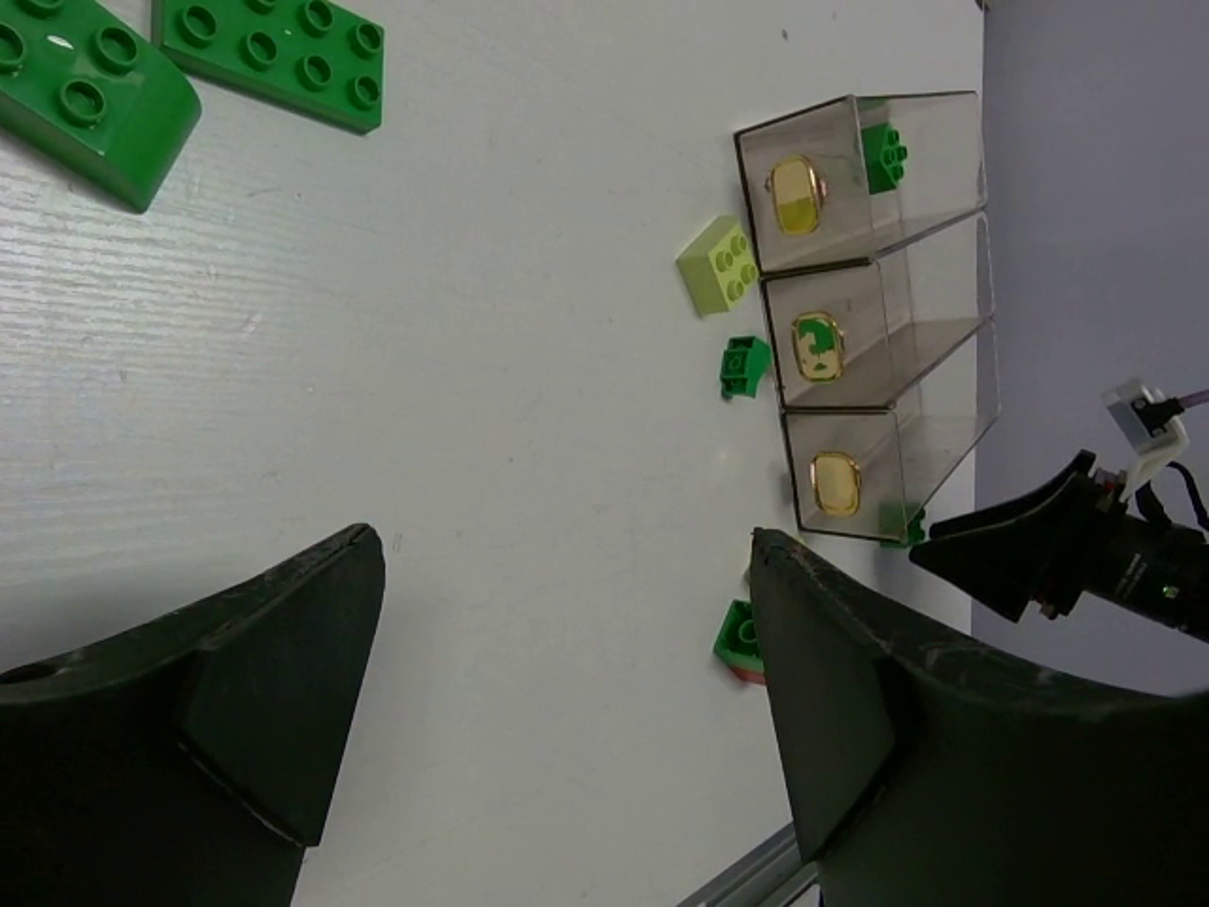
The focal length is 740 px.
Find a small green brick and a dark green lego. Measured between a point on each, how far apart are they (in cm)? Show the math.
Small green brick: pixel (720, 273), depth: about 35.7 cm
Dark green lego: pixel (305, 55), depth: about 21.4 cm
Gap across the image: about 14.9 cm
Depth gap = 35.7 - 21.4 = 14.3 cm
Total distance = sqrt(gap across the image^2 + depth gap^2) = sqrt(14.9^2 + 14.3^2) = 20.7 cm
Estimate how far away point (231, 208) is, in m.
0.210
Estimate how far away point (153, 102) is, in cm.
17.9
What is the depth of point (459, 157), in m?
0.267
